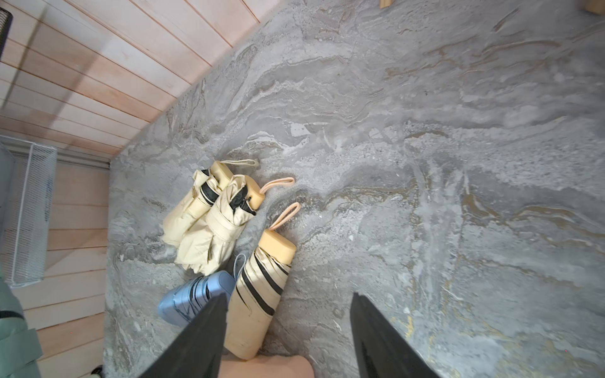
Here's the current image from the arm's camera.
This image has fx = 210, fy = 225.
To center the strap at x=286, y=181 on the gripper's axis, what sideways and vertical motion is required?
left by 0.3 inches, down by 1.9 inches
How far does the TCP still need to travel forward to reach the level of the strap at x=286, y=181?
8.9 inches
